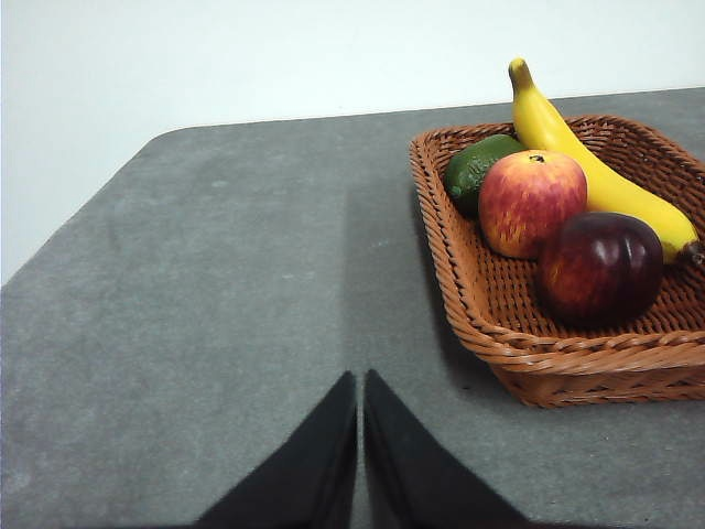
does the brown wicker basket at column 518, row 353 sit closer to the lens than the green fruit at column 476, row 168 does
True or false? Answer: True.
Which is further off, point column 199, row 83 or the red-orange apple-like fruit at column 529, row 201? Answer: Point column 199, row 83.
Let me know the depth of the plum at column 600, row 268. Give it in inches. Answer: Around 10.1 inches.
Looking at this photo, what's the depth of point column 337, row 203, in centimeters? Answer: Around 47.2 centimeters.
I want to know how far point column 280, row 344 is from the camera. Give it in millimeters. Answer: Around 312 millimeters.
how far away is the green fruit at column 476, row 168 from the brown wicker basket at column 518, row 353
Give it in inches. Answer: Around 8.1 inches.
